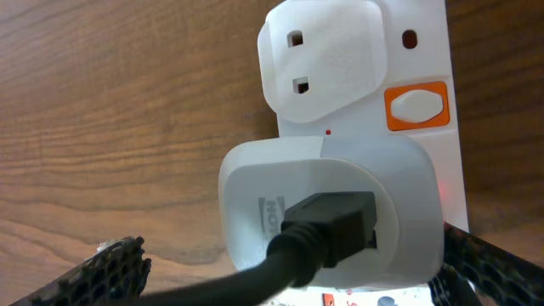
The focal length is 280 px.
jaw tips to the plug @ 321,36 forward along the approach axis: 4 cm
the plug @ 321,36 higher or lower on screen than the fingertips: higher
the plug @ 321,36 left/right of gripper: right
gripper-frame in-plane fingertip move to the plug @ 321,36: right by 2 cm; up by 7 cm
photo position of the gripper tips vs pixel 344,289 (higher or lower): higher
